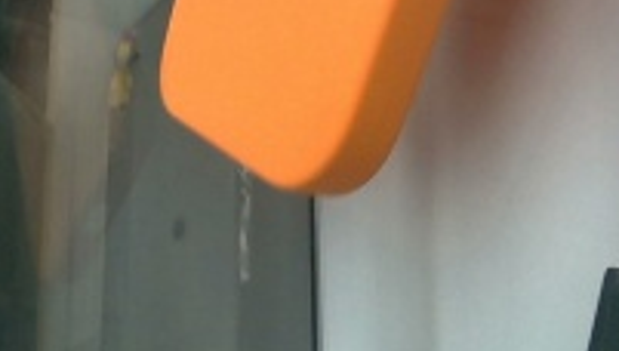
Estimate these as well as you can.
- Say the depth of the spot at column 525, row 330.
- 5.5 inches.
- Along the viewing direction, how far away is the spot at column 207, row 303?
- 9.3 inches.
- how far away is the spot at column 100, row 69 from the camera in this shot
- 13.7 inches.
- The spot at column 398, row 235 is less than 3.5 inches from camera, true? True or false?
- False.
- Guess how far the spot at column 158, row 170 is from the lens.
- 11.2 inches.
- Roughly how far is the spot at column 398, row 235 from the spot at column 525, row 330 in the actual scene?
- 1.6 inches.
